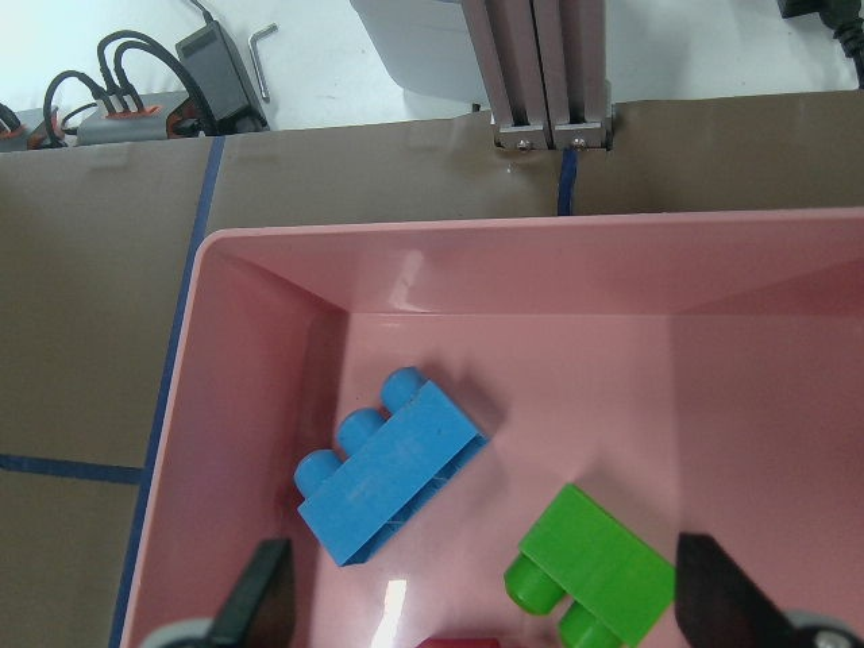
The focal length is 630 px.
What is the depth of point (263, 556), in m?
0.135
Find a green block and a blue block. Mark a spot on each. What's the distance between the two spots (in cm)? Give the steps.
Green block: at (594, 567), depth ~ 27.3 cm
Blue block: at (392, 466), depth ~ 31.1 cm
Difference across the image ~ 9.7 cm
Depth difference = 31.1 - 27.3 = 3.8 cm
Straight-line distance = sqrt(difference across the image**2 + depth difference**2) = sqrt(9.7**2 + 3.8**2) = 10.4 cm
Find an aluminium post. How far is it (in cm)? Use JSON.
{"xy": [548, 66], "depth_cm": 30.7}
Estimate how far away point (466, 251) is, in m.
0.282
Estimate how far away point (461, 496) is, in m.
0.334
